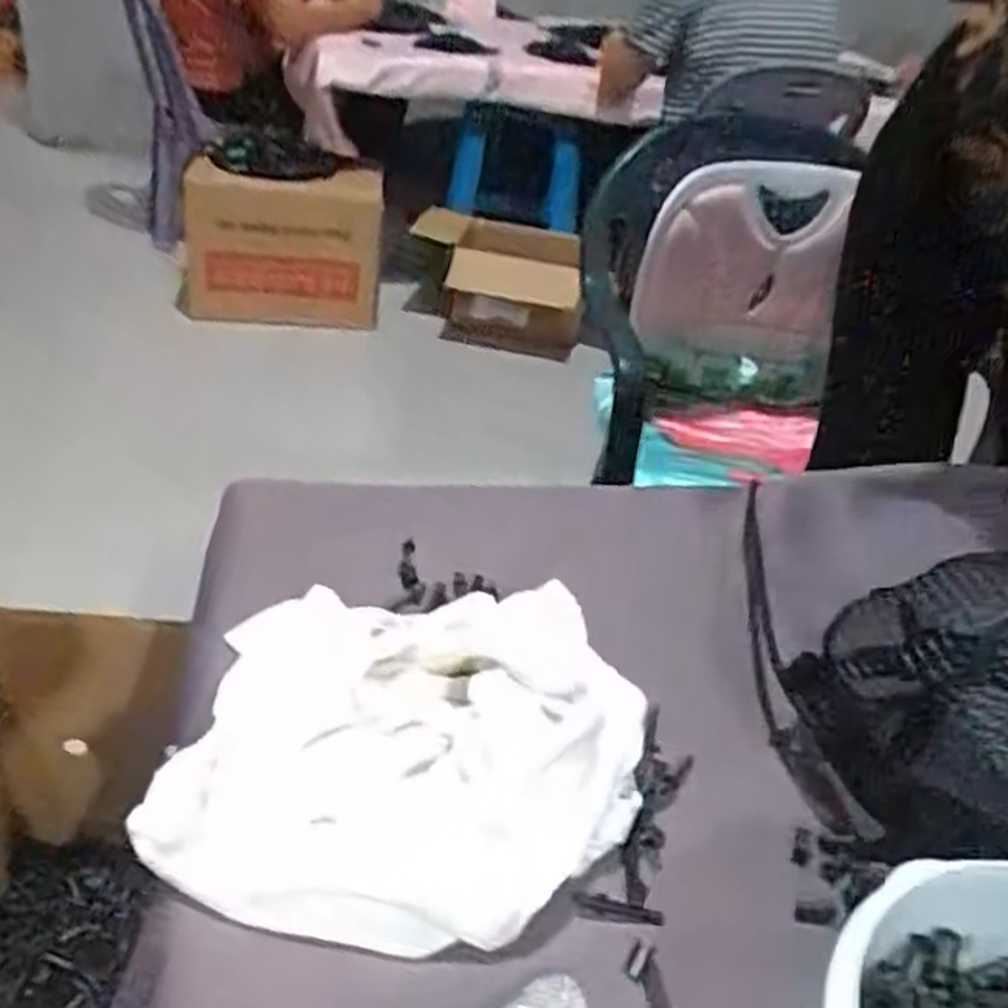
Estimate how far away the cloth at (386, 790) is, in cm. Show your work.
Endpoints: (133, 809), (639, 806)
Real size ≈ 23.1 cm
Size in pixels = √((639 - 133)² + (809 - 806)²) = 506 px
Focal length ≈ 950 px
Depth = focal length × real size / size in pixels = 950 × 23.1 / 506 = 43.4 cm
